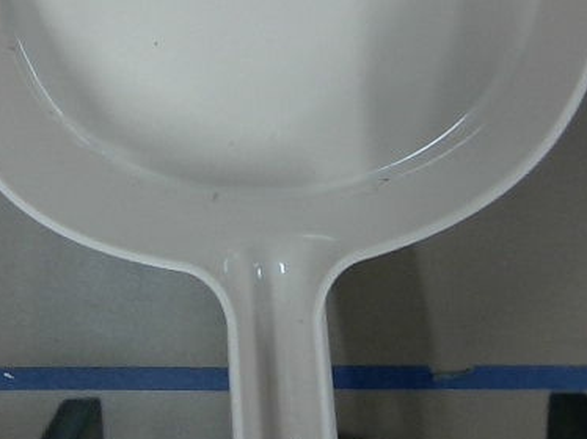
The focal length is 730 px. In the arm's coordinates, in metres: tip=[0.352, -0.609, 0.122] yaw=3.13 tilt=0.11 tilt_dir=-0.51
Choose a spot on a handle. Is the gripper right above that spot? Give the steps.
Handle: at (273, 293)
Spot straight below the gripper: (328, 336)
Error right in the picture ≈ -0.016 m
Error up in the picture ≈ 0.013 m
Picture right, in the arm's axes = (cos(yaw), sin(yaw)) = (cos(3.13), sin(3.13)) = (-1.000, 0.012)
Picture up, in the arm's axes = (-sin(yaw), cos(yaw)) = (-0.012, -1.000)
Move = error right × picture right + error up × picture up = -0.016 × (-1.000, 0.012) + 0.013 × (-0.012, -1.000) = (0.016, -0.013) m
Goal = tip + move = (0.352, -0.609) + (0.016, -0.013) = (0.368, -0.622) m
Length of the move = √(0.016² + (-0.013)²) = 0.021 m
Lined up (within 0.02 m)? 0.021 ≥ 0.02, so no
